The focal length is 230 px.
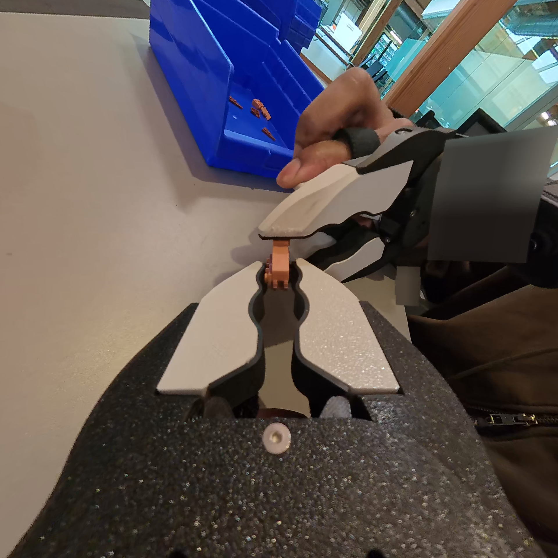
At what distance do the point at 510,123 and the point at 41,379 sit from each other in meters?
3.619

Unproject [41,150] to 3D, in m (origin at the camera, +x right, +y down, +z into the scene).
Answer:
(-0.182, -0.098, 0.179)

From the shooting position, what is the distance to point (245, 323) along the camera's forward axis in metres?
0.083

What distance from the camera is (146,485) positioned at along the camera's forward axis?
0.142 feet

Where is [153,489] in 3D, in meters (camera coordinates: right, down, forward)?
(-0.023, 0.038, 0.043)

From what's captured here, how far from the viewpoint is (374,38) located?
418.3 cm

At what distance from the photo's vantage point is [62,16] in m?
0.277

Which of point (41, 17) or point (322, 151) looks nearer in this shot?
point (322, 151)

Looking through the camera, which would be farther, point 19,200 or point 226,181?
point 226,181

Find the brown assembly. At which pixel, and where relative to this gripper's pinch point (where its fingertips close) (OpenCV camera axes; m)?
(279, 268), offset (0.001, 0.005, -0.034)

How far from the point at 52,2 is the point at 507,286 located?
2.105 ft

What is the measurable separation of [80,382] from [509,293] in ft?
1.285

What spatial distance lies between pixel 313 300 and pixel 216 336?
4.0cm

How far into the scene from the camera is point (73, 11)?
0.294 m

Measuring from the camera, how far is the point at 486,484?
0.152 feet

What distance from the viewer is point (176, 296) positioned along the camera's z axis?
177 mm

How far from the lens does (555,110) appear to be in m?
3.033

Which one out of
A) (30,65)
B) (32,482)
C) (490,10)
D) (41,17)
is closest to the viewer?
(32,482)
